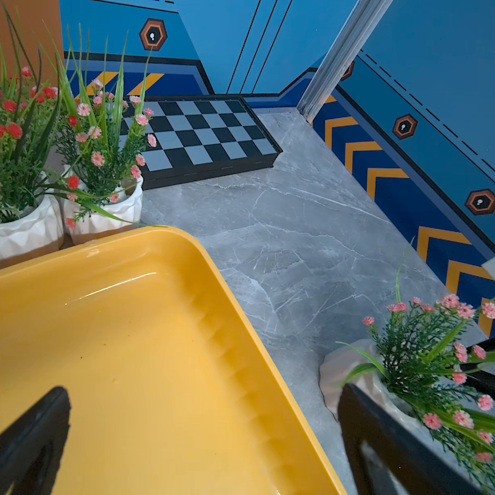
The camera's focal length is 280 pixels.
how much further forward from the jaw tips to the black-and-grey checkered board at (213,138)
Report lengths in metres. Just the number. 0.433
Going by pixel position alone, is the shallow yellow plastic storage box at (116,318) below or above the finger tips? above
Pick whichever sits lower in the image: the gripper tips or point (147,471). point (147,471)
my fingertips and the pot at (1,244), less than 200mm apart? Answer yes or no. no
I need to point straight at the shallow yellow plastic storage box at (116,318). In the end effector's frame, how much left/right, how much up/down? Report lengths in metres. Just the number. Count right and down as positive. -0.098, 0.118
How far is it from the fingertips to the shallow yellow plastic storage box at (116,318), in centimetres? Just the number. 23.2
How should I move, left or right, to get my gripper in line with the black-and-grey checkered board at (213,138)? right
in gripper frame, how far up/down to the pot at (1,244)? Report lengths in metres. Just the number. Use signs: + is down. 0.027
